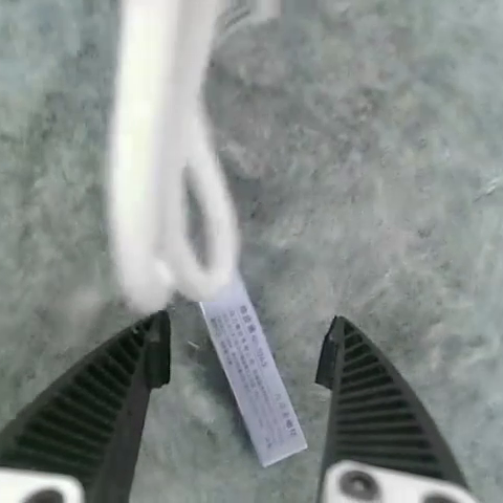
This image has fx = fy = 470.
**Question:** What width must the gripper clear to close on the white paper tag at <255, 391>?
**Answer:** Around 1.6 centimetres

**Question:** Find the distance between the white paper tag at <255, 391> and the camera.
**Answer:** Around 14.9 centimetres

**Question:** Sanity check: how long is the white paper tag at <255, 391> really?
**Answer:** Around 5.8 centimetres

